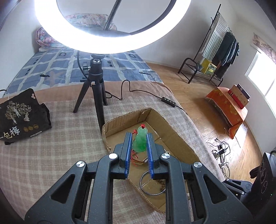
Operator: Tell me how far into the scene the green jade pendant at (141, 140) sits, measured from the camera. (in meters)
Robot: 0.116 m
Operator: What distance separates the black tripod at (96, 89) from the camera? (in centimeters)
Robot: 21.3 cm
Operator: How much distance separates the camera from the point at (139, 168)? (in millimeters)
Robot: 240 mm
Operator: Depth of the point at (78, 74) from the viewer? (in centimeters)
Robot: 45.9 cm
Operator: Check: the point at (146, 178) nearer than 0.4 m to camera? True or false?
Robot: true
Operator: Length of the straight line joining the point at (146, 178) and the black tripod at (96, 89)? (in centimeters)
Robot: 24.2 cm
